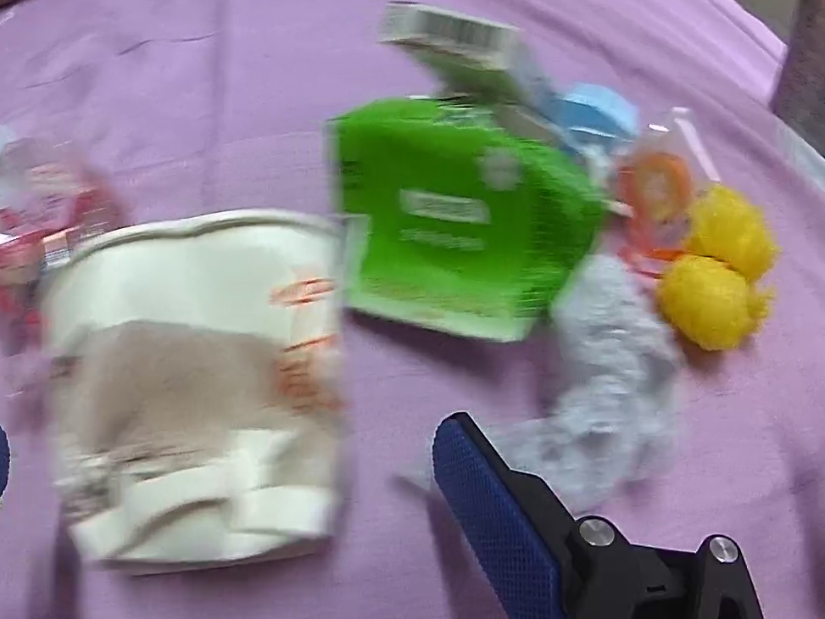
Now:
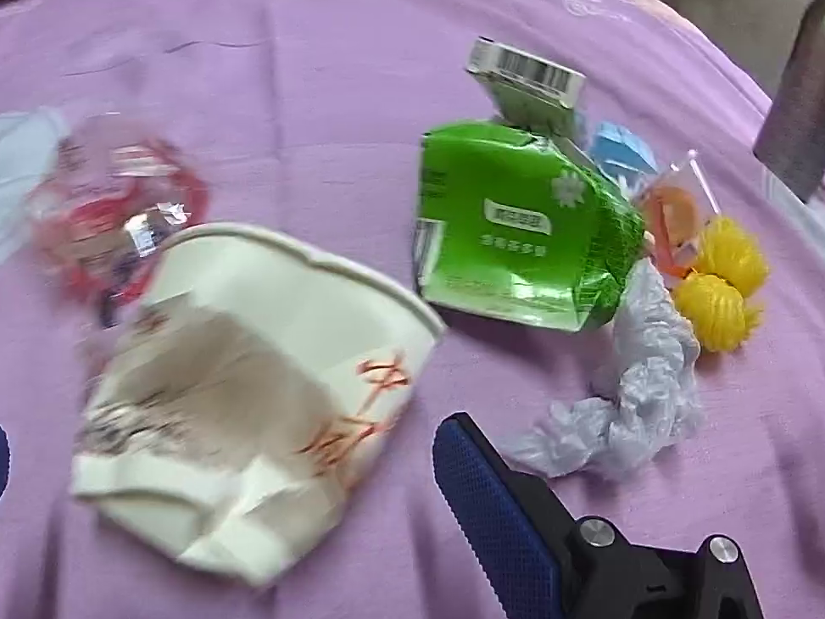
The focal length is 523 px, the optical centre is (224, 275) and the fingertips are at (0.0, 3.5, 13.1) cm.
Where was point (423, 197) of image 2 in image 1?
[339, 191]
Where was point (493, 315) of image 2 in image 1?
[419, 324]
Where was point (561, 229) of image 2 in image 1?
[499, 216]
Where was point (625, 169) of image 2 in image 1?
[598, 136]
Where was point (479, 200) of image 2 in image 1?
[394, 189]
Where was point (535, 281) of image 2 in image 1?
[472, 280]
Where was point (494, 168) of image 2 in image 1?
[410, 150]
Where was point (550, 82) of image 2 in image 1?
[480, 42]
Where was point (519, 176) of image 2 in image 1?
[440, 158]
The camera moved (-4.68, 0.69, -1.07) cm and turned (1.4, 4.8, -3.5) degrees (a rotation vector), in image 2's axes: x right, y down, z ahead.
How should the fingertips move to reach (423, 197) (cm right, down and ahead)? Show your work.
Same point in image 1: (339, 191)
Lens distortion: too large to triangulate
Depth: about 17.3 cm
Right of the camera: about 7.0 cm
Down from the camera: about -2.7 cm
From the fingertips = (right, down, depth) - fingertips = (7.0, -2.7, 17.3) - (0.0, 3.5, 13.1) = (7.0, -6.2, 4.2) cm
Between the fingers? no
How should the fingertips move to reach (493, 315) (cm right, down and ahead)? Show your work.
Same point in image 1: (419, 324)
Lens distortion: too large to triangulate
Depth: about 15.5 cm
Right of the camera: about 8.8 cm
Down from the camera: about 1.3 cm
From the fingertips = (right, down, depth) - fingertips = (8.8, 1.3, 15.5) - (0.0, 3.5, 13.1) = (8.8, -2.2, 2.4) cm
Between the fingers? no
